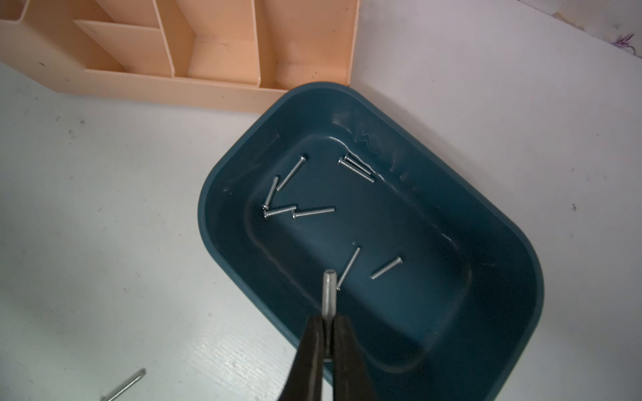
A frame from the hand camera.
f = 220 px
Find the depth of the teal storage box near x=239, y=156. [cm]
The camera is 18 centimetres from the teal storage box near x=239, y=156.
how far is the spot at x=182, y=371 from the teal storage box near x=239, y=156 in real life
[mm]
Estimated: 191 millimetres.
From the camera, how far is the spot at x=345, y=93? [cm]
Around 19 centimetres.
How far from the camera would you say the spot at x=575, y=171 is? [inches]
Close to 10 inches.
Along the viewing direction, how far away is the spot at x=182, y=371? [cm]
I'd estimate 21 centimetres.
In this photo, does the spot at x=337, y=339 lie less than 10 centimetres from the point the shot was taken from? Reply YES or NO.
YES
